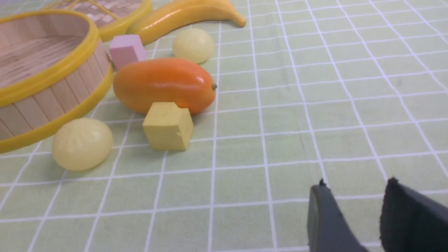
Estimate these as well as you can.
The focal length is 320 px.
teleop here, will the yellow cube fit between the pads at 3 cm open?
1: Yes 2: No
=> 2
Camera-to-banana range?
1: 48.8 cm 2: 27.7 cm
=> 1
